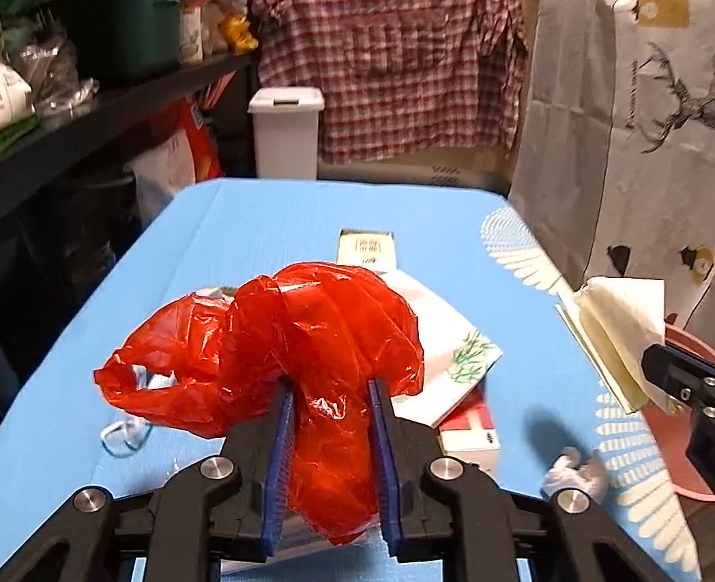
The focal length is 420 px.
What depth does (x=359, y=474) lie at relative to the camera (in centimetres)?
10.7

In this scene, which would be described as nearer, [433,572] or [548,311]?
[433,572]

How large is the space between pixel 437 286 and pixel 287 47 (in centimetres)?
102.4

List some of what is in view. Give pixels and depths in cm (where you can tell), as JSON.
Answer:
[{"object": "face mask", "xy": [125, 436], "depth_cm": 22.6}, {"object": "crumpled red plastic bag", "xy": [306, 330], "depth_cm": 10.9}, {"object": "crumpled white tissue", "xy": [576, 470]}, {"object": "blue-clothed table", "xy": [265, 221], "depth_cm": 47.5}]

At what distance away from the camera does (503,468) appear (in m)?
0.235

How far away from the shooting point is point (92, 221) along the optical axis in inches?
21.06

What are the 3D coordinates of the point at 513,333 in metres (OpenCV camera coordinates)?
(0.134, 0.037, 0.342)

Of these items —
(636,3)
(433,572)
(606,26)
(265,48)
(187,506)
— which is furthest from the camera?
(265,48)

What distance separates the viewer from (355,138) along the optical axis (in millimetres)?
1237

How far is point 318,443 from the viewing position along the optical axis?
0.108m

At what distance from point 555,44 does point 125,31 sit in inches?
38.82

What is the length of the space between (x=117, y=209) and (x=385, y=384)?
23.33 inches

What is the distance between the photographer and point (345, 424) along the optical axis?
10.8cm

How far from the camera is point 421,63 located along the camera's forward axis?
111.8 centimetres

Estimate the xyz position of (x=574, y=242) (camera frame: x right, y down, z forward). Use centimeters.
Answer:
(48.6, -10.6, 84.6)

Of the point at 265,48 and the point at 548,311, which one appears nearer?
the point at 548,311

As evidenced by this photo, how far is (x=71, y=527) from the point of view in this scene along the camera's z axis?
0.051 metres
